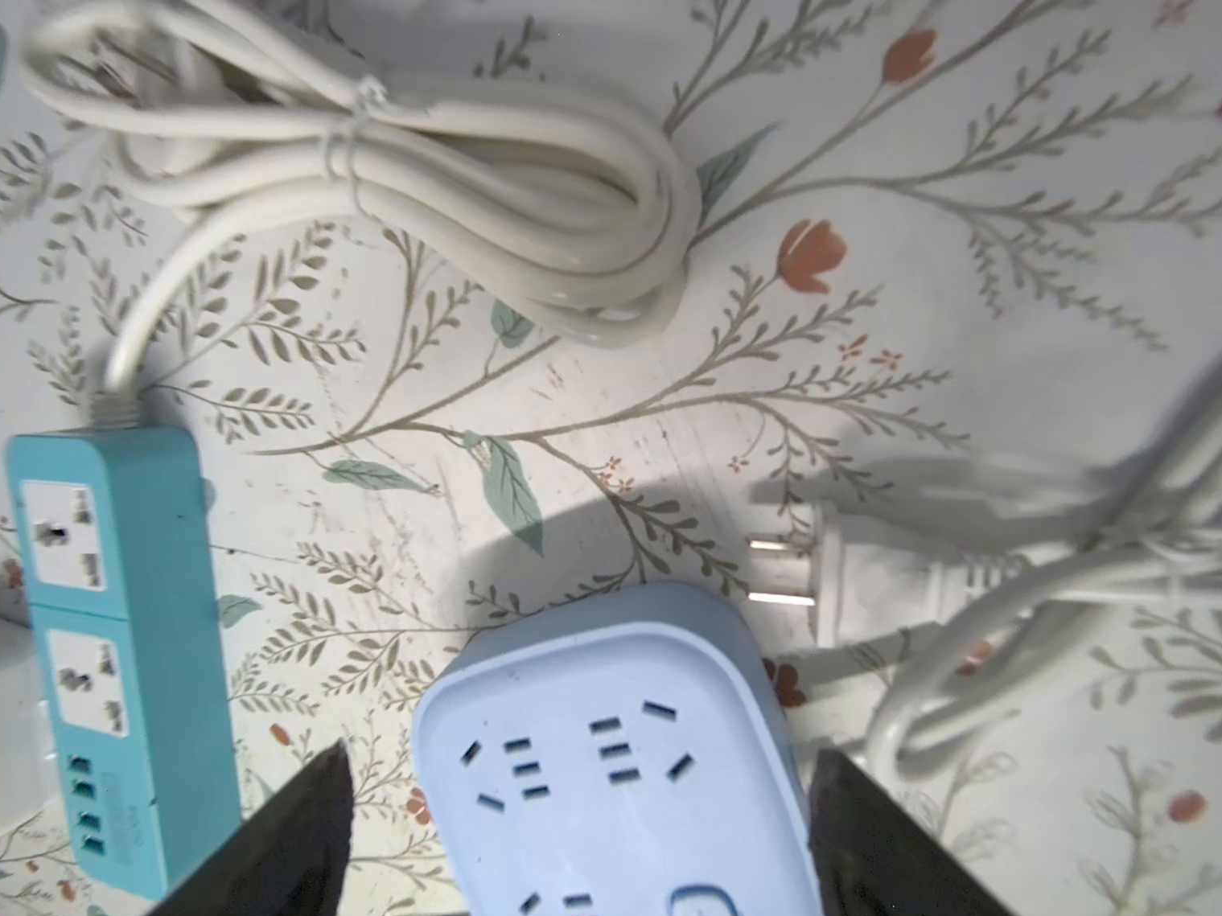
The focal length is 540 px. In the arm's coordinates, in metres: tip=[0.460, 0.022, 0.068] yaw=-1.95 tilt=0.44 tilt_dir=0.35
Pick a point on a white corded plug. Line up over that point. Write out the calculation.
White corded plug: at (841, 585)
Where the gripper would land: (621, 673)
Error right in the image ≈ 0.048 m
Error up in the image ≈ 0.020 m
Image right, in the arm's axes = (cos(yaw), sin(yaw)) = (cos(-1.95), sin(-1.95)) = (-0.370, -0.929)
Image up, in the arm's axes = (-sin(yaw), cos(yaw)) = (0.929, -0.370)
Move = error right · image right + error up · image up = 0.048 · (-0.370, -0.929) + 0.020 · (0.929, -0.370) = (0.001, -0.052) m
New position = tip + move = (0.460, 0.022) + (0.001, -0.052) = (0.461, -0.030) m
Distance to move = √(0.001² + (-0.052)²) = 0.052 m
Lined up before the move (within 0.02 m)? 0.052 ≥ 0.02, so no
